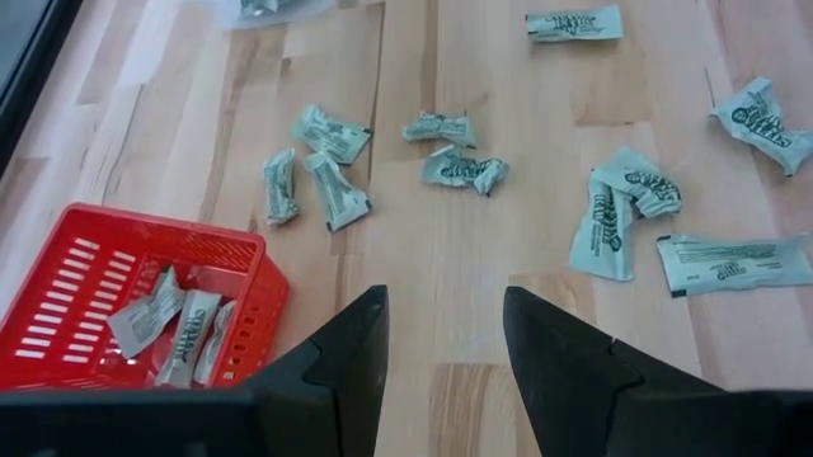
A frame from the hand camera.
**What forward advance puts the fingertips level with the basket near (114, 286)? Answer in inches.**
6.0 in in the pointing direction.

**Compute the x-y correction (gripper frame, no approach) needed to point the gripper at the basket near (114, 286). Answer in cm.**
You'd move 21.2 cm to the left and 7.4 cm down.

